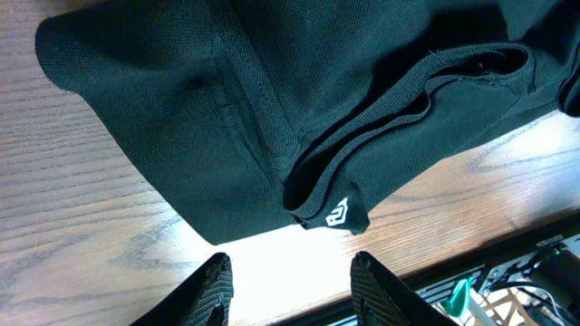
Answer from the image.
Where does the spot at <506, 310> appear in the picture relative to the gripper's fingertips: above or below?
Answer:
below
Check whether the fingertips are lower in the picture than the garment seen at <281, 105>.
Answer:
yes
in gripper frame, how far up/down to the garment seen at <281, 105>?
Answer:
up 4 cm
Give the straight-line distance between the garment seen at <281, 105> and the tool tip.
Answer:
7 cm
